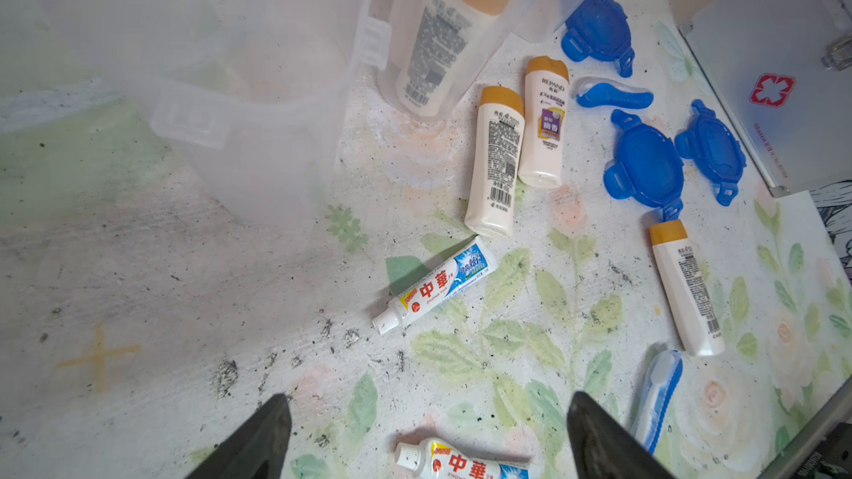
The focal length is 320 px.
Input: If I wanted my jaws lined up with the toothpaste tube at pixel (450,473), how far would I slide sideways?
Output: 0.4 inches right.
Input: Report the distance the toothpaste tube at pixel (450,473) lies ahead of the fingertips along the gripper's heading.
Output: About 2.0 inches.
Input: In the wrist camera image, what side-to-side and up-down translation aligns the tool tip with the small white bottle at pixel (545,73)?
Output: 4.0 inches right / 3.1 inches up.
Input: I want to point straight at the toothpaste tube at pixel (450,473). In my camera view, up or down?
Output: Down.
Input: Tell me the along-axis distance from the gripper's tips to the small white bottle at pixel (545,73).
Output: About 10.2 inches.
